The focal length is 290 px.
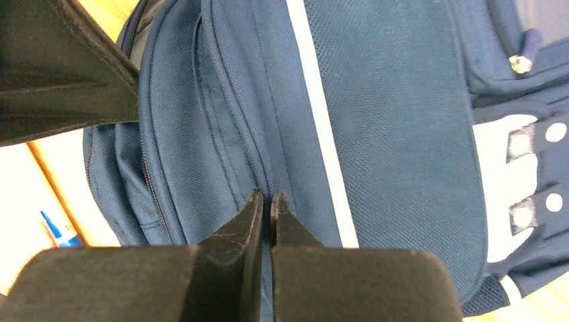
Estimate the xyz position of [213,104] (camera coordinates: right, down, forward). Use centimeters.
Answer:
(-3.6, -2.9, 15.3)

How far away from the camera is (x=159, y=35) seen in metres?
0.14

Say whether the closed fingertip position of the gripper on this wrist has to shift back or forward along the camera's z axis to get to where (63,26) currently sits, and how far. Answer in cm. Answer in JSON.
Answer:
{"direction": "back", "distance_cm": 4.4}

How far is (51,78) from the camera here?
0.381 feet

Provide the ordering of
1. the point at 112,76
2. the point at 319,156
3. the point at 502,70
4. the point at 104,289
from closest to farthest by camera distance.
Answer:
the point at 104,289, the point at 112,76, the point at 319,156, the point at 502,70

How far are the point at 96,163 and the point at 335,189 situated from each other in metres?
0.15

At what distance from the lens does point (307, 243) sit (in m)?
0.08

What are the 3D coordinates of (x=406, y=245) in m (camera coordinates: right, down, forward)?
(0.076, 0.053, 0.175)

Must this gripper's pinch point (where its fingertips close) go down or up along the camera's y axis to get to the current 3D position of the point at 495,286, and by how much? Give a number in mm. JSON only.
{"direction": "down", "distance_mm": 92}

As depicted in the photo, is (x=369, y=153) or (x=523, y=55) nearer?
(x=369, y=153)

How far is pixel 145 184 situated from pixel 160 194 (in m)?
0.04

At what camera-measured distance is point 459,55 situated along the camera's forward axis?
0.18 meters

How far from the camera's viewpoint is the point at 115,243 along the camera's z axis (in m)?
0.27

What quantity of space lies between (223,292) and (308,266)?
0.02 meters

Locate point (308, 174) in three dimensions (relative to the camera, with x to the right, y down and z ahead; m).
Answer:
(0.015, 0.008, 0.160)

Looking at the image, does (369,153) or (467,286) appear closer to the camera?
(369,153)

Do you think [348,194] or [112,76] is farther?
[348,194]

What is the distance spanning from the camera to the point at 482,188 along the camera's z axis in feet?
0.62

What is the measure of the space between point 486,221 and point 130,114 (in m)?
0.23

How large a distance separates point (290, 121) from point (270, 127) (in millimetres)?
14

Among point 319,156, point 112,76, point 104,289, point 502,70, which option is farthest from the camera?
point 502,70

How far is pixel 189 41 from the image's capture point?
0.490 feet

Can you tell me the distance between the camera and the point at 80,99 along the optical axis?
13.1 centimetres

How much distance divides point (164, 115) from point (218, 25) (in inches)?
2.01

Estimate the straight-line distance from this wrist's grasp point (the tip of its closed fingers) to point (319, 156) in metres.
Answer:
0.04

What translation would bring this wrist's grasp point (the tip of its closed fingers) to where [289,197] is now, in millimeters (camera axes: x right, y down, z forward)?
(10, 1, 5)

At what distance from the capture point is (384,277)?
0.104ft
